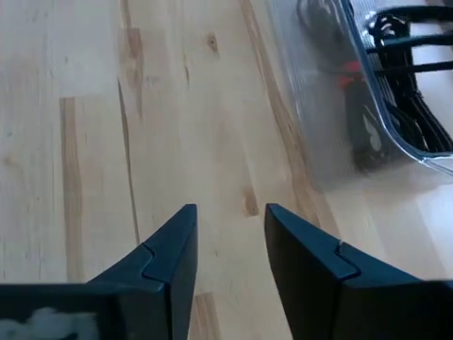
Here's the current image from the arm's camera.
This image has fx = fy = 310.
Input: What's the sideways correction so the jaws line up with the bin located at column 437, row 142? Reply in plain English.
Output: My estimate is 0.161 metres to the right.
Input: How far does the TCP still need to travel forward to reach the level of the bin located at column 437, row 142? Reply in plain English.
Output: Roughly 0.128 metres.
